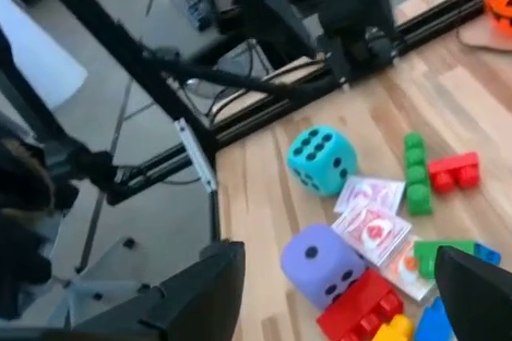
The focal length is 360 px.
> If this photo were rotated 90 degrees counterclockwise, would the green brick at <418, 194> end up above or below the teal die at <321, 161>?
above
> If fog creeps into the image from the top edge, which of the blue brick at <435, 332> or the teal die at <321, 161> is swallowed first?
the teal die
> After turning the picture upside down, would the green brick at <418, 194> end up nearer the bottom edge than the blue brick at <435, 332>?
yes
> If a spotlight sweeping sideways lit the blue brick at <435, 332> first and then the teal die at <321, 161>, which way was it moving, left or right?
left
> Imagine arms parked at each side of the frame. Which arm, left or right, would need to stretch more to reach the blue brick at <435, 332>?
left
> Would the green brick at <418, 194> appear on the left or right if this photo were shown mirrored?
left
